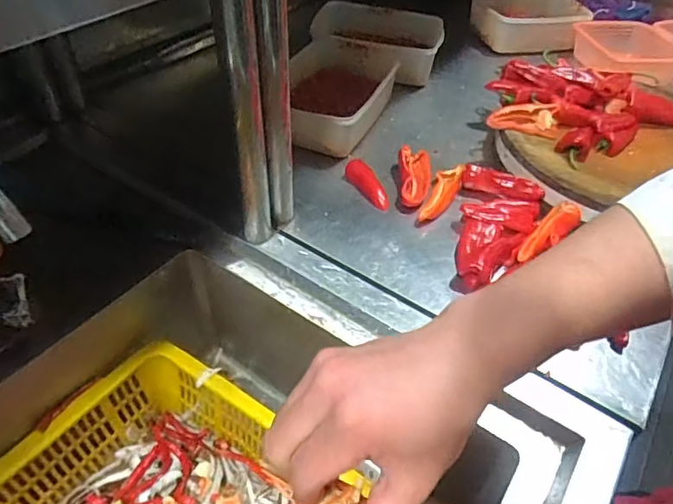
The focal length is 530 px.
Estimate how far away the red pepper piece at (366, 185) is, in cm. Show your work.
Edge pixels: (345, 165), (389, 206)
Actual span: about 9.3 cm
Span in the image = sqrt((389 - 345)^2 + (206 - 165)^2) = 60 px
Depth = focal length * actual span / span in the image = 530 * 9.3 / 60 = 82.2 cm
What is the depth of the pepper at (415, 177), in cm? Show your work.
Edge pixels: (408, 145), (410, 209)
Actual span: about 10.1 cm
Span in the image = sqrt((410 - 408)^2 + (209 - 145)^2) = 64 px
Depth = focal length * actual span / span in the image = 530 * 10.1 / 64 = 83.6 cm
